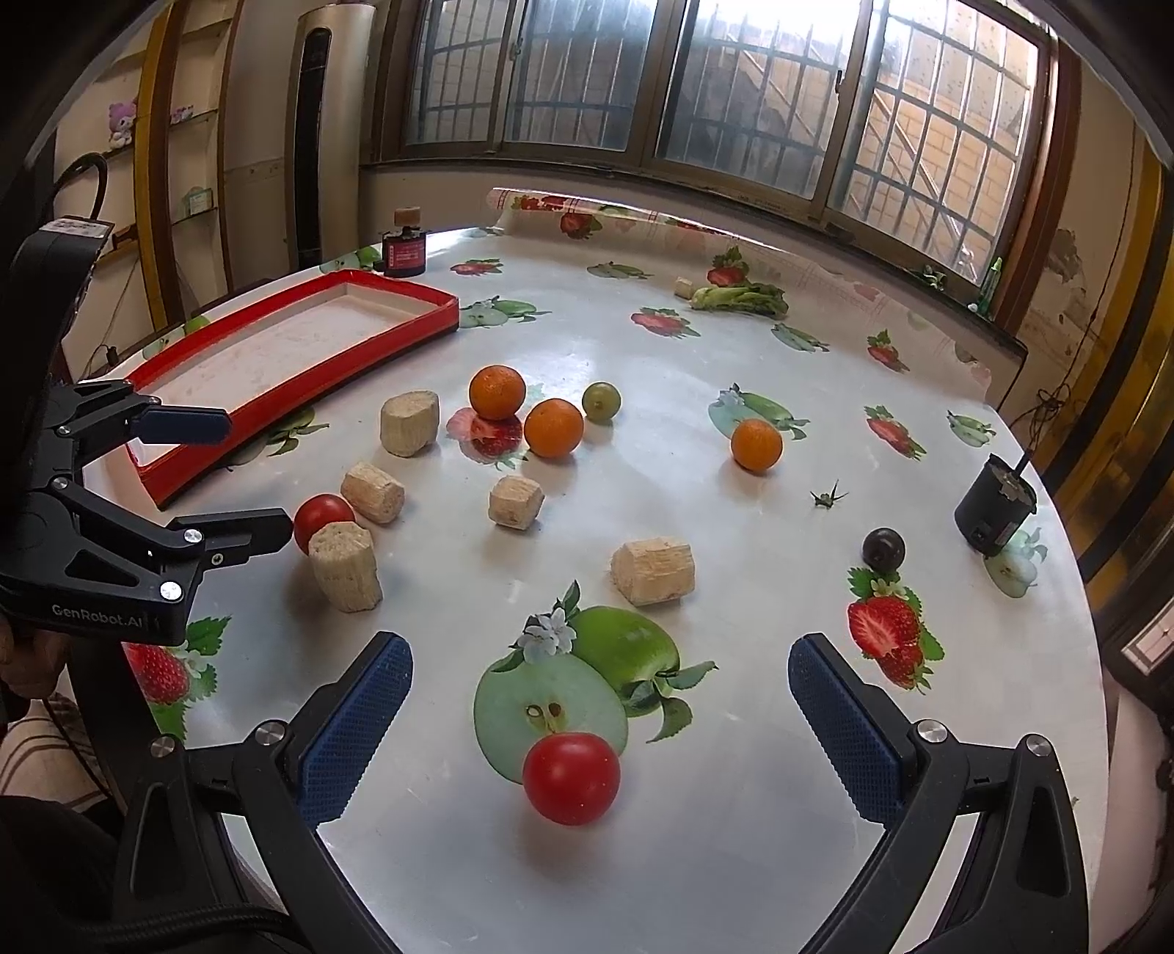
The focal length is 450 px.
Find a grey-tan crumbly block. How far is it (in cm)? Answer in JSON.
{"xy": [650, 571], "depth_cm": 18.5}
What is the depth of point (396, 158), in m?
1.517
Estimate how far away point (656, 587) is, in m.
0.186
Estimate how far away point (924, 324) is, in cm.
51.6
